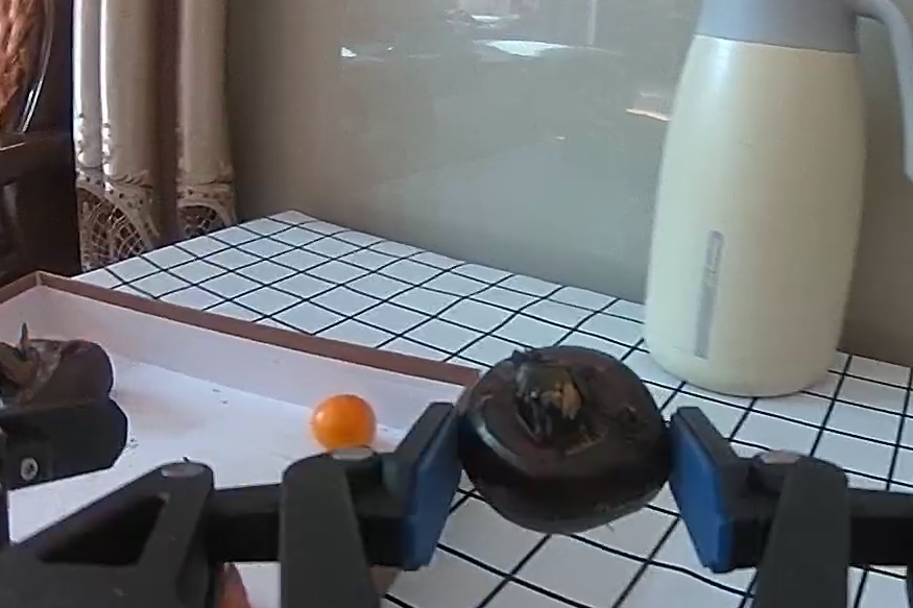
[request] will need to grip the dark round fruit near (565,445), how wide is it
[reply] 35 millimeters
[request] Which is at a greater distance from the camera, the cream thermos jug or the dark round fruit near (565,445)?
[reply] the cream thermos jug
